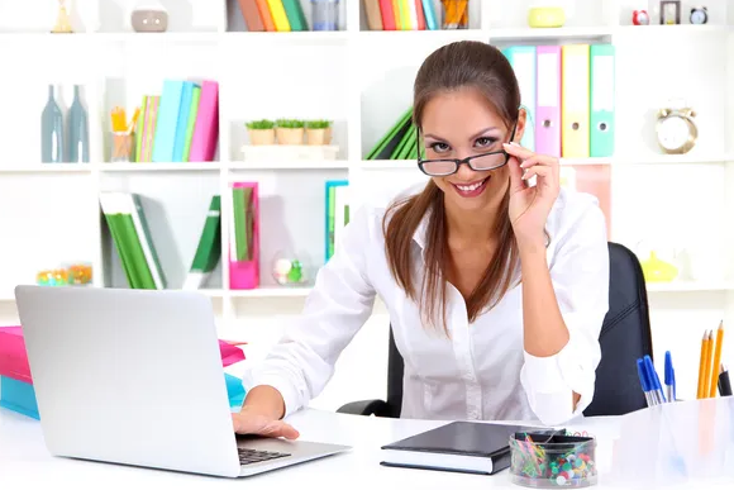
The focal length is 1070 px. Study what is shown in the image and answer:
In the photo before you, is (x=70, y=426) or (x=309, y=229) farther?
(x=309, y=229)

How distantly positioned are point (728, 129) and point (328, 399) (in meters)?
1.59

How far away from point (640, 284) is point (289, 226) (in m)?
1.74

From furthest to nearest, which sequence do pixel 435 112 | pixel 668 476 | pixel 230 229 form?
pixel 230 229 > pixel 435 112 > pixel 668 476

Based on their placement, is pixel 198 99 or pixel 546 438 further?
pixel 198 99

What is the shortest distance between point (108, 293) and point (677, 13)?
104 inches

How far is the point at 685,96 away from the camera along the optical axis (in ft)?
11.6

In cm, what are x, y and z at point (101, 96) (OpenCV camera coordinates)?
(-86, -48, 348)

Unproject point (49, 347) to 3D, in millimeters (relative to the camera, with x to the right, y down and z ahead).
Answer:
(-403, 130, 1361)

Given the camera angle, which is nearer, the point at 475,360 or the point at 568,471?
the point at 568,471

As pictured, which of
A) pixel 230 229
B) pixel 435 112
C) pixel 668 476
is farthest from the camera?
pixel 230 229

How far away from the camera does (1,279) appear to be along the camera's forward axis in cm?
359

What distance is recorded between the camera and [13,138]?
355 centimetres

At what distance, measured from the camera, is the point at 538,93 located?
333cm

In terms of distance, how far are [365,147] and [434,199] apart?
158 cm

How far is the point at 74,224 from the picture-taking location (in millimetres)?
3592

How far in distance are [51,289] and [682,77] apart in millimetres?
2677

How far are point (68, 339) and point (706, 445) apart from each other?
0.78m

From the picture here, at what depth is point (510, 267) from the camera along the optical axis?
6.11 feet

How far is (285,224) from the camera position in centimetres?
357

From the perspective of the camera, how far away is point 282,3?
339 centimetres

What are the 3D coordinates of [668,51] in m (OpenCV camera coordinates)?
(1.00, -0.64, 3.52)

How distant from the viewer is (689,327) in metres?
3.56
